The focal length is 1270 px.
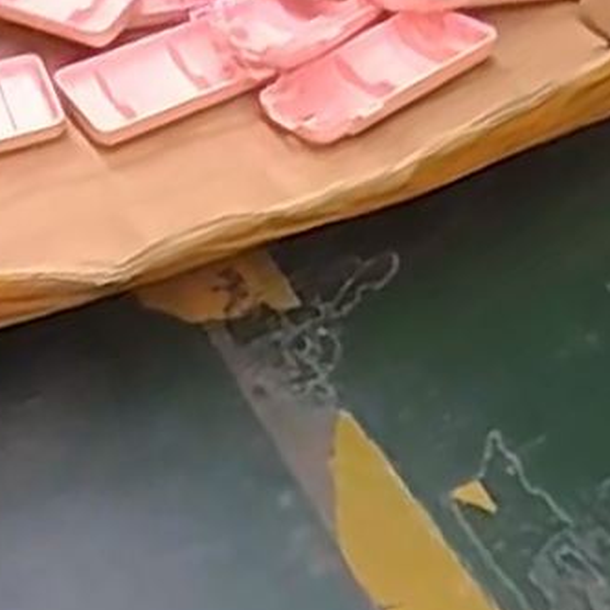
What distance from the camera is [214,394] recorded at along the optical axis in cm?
42.6

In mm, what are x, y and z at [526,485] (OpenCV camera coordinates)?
(70, 57, 409)

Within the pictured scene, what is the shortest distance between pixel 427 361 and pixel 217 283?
0.080m

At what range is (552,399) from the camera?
1.412ft

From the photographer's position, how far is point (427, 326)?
0.449 metres

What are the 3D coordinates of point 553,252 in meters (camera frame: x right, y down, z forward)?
(0.092, -0.019, 0.473)

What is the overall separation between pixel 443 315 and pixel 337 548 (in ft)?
0.332

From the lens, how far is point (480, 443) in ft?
1.370

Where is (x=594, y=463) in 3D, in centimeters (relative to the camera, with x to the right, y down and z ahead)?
(9.3, 5.1, 41.4)

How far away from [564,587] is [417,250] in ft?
0.455

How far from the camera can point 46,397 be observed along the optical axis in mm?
426

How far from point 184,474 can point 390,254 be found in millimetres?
116

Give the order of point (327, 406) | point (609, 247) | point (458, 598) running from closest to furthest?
point (458, 598), point (327, 406), point (609, 247)

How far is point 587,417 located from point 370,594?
9.9 centimetres

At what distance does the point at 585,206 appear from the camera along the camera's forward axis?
1.602 ft

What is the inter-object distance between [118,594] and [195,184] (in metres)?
0.165

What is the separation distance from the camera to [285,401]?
428 mm

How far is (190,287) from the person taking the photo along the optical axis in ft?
1.488

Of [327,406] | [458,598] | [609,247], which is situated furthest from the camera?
[609,247]

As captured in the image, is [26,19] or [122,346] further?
[26,19]

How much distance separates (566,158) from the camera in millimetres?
504

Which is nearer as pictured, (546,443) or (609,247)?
(546,443)
